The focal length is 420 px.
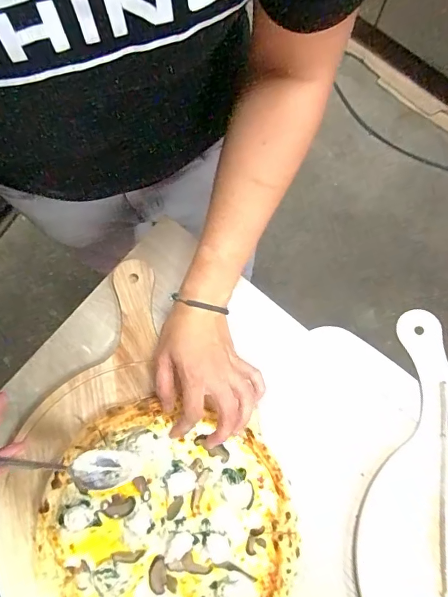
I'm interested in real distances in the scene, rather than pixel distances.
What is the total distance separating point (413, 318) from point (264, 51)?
1.061 feet

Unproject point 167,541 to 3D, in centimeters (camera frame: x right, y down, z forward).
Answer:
(-5.8, 25.1, 41.5)

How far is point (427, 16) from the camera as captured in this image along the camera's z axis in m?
1.504

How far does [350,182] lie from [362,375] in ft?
3.580

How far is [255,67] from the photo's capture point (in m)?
0.344

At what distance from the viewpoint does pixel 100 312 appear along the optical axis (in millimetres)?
493

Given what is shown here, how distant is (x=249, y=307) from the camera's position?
1.636 ft

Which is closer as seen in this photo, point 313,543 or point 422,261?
point 313,543

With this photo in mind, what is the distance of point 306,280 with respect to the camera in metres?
1.320

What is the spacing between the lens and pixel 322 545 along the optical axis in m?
0.438

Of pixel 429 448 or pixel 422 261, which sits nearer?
pixel 429 448

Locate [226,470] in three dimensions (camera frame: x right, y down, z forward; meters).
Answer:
(0.002, 0.181, 0.428)

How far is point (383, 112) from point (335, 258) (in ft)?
1.901

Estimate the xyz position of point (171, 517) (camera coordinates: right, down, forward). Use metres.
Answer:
(-0.054, 0.229, 0.422)

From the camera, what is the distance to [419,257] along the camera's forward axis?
1405 millimetres

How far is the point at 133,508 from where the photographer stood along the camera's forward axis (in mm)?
419

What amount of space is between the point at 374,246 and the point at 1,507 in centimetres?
127.0

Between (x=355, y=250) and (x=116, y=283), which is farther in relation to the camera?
(x=355, y=250)

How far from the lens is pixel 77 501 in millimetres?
420

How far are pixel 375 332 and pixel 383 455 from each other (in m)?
0.899

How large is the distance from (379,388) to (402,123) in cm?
133.7
